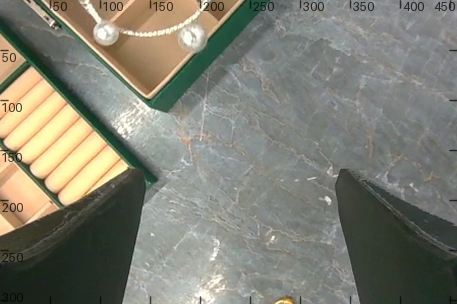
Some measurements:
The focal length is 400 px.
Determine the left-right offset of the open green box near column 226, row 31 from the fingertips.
Left: 1.1cm
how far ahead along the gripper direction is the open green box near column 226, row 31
17.9cm
